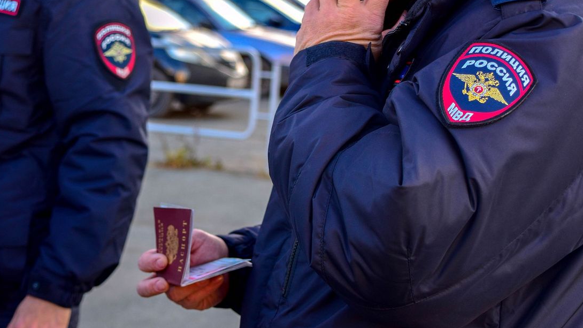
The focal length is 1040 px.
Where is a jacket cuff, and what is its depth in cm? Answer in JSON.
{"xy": [331, 53], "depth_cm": 125.5}
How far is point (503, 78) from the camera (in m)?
1.11
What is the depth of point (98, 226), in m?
1.66
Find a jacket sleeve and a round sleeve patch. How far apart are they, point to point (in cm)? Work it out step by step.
Jacket sleeve: pixel (240, 276), depth: about 156.4 cm
Round sleeve patch: pixel (483, 85), depth: about 112.1 cm
Difference across the image: about 37.5 cm
Depth difference = 156.4 - 112.1 = 44.3 cm
Straight-line distance = sqrt(difference across the image^2 + depth difference^2) = sqrt(37.5^2 + 44.3^2) = 58.0 cm
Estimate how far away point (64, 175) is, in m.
1.68
